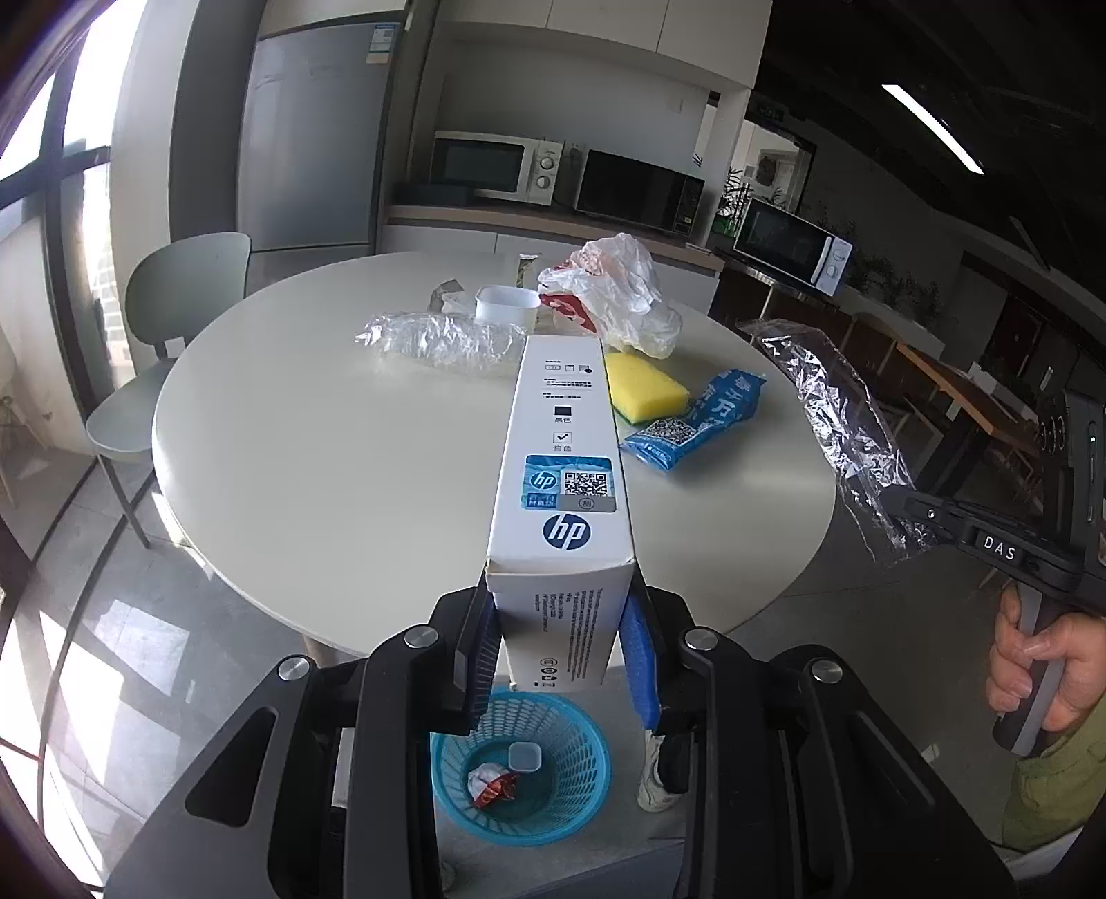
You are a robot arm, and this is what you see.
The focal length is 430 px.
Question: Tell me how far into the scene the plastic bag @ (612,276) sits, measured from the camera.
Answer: The depth is 32.4 cm.

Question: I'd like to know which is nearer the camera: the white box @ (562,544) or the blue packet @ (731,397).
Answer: Pretty sure it's the white box.

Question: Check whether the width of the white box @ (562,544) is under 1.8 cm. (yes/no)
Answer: no

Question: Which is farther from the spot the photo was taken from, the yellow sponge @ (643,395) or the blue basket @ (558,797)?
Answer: The farther one is the blue basket.

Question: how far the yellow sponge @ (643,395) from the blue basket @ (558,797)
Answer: Close to 75.4 cm.

